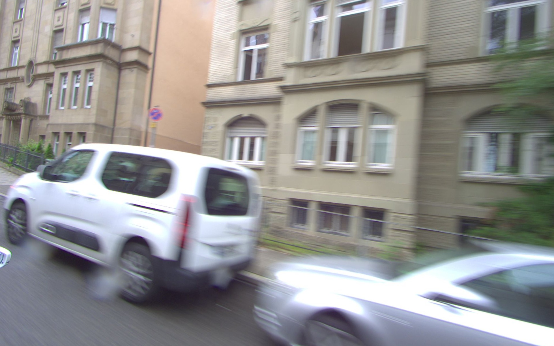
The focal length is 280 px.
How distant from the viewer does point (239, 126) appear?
11.9 meters

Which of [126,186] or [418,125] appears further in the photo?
[418,125]

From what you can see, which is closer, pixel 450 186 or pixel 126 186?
pixel 126 186

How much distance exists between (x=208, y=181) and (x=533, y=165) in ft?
28.4

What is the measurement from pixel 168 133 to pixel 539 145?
16.3 metres

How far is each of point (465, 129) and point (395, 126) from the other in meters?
2.19

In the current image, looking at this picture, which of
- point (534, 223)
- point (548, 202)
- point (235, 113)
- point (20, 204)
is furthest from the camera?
point (235, 113)

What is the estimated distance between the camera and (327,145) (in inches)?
360

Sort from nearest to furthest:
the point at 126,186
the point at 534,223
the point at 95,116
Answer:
1. the point at 126,186
2. the point at 534,223
3. the point at 95,116

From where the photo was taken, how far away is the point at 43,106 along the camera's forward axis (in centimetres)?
1791

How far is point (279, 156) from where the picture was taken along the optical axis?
9.58 metres

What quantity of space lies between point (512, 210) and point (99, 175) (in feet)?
30.3

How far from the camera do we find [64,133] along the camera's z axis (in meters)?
15.1

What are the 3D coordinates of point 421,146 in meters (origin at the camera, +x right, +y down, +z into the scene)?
(4.34, -1.01, 8.64)

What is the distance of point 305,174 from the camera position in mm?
9103

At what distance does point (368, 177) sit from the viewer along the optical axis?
820 centimetres

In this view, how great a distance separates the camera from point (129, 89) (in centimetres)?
1469

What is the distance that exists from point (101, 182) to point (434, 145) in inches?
334

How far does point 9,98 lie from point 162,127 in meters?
13.3

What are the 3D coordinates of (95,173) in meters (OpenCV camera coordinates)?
(-2.47, -0.09, 3.86)

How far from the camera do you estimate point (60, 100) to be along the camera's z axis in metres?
15.7

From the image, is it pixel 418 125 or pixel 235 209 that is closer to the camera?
pixel 235 209

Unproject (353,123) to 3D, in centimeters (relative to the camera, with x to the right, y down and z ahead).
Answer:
(230, -170, 874)
